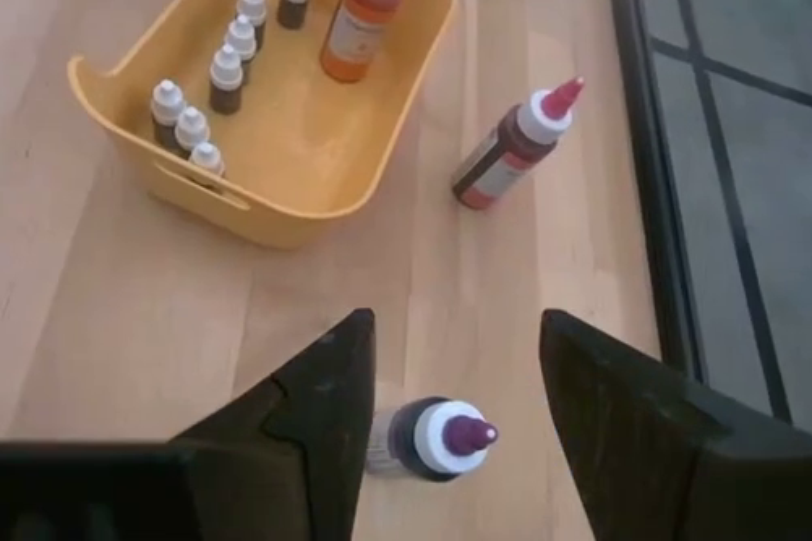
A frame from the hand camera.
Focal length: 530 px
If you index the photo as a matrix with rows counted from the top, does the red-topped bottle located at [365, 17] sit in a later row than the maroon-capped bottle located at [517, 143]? no
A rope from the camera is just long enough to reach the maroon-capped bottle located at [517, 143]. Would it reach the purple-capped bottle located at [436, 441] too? yes
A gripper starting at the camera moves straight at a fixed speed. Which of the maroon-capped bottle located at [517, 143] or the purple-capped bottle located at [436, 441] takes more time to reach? the maroon-capped bottle
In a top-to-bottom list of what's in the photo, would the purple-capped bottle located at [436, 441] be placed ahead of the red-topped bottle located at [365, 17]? no
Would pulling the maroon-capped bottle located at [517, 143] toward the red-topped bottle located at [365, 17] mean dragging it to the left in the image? yes
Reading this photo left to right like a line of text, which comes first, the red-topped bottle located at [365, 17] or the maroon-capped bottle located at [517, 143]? the red-topped bottle
